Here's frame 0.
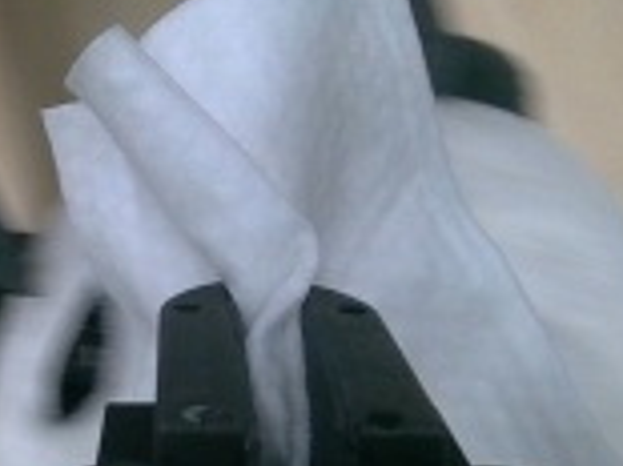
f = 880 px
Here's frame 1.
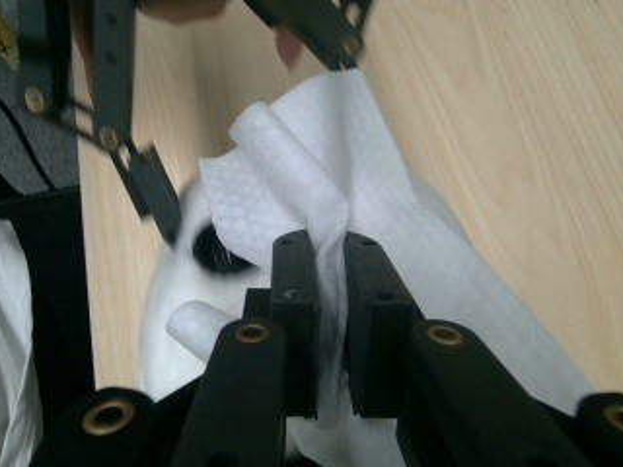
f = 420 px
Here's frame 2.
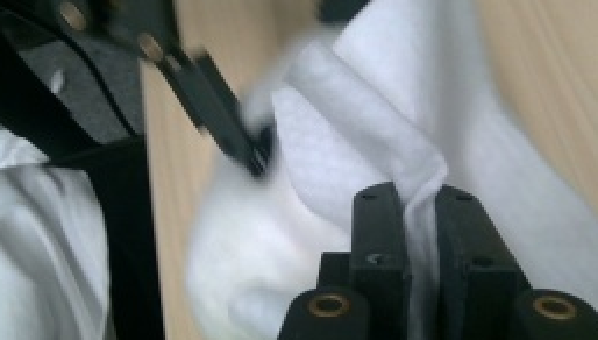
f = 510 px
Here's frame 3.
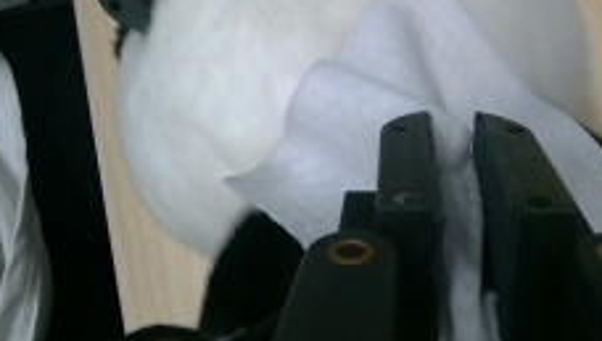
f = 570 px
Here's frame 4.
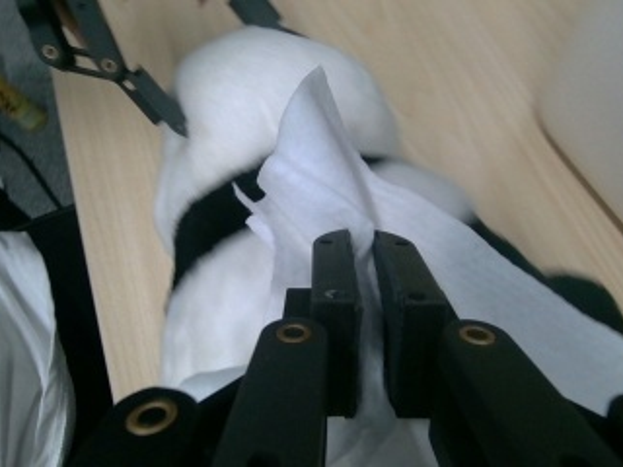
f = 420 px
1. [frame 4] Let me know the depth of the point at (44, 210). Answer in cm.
The camera is 109.7 centimetres from the point at (44, 210).
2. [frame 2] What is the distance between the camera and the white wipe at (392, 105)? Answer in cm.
The white wipe at (392, 105) sits about 12.7 centimetres away.
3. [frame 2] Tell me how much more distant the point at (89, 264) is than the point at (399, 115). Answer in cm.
The point at (89, 264) is farther by 25.9 centimetres.
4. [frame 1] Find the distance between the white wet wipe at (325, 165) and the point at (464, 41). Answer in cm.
20.4 centimetres or so.
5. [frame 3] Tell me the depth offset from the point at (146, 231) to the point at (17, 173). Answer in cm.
Looks like 12.0 centimetres.
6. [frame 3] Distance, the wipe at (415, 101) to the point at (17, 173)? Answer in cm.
The distance is about 31.9 centimetres.
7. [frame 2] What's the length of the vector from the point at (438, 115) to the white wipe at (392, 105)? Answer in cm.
My estimate is 1.7 centimetres.
